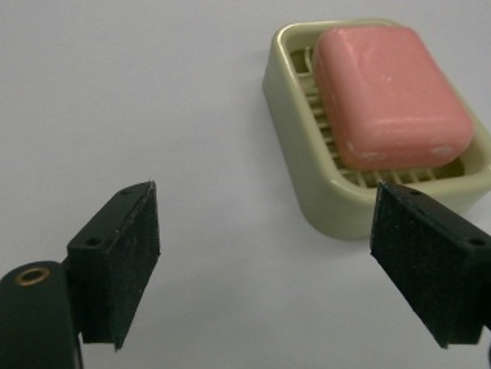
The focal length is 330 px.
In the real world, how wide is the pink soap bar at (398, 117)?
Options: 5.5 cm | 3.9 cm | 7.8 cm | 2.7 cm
5.5 cm
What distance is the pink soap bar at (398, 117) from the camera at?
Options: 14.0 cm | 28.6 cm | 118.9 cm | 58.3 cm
14.0 cm
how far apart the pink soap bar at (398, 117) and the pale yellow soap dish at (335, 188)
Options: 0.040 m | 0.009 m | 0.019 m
0.040 m
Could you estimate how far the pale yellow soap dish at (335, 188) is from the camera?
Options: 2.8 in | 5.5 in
5.5 in
